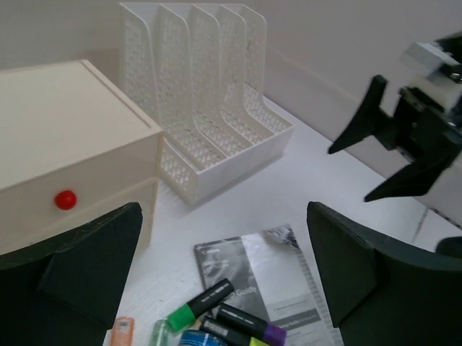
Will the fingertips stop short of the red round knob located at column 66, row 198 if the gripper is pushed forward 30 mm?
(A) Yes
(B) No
(A) Yes
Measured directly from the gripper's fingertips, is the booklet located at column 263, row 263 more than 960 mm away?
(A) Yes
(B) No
(B) No
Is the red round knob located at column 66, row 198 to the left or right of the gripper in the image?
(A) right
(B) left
(B) left
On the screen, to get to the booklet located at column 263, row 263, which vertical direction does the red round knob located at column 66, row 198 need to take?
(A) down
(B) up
(A) down
